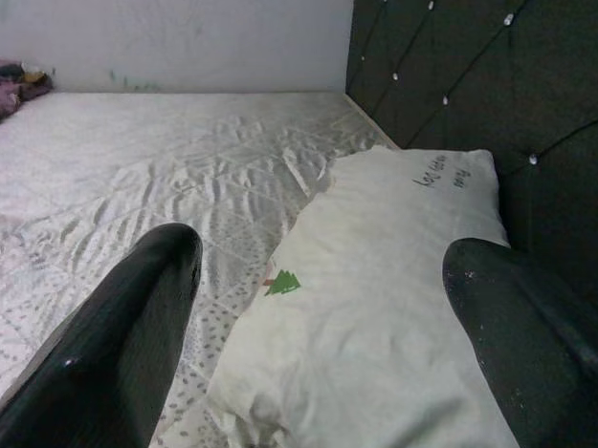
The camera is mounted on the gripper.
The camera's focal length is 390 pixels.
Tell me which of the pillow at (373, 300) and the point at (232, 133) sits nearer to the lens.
The pillow at (373, 300)

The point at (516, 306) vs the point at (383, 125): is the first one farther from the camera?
No

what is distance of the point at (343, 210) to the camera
50.5 centimeters

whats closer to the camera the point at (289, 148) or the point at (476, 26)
The point at (476, 26)

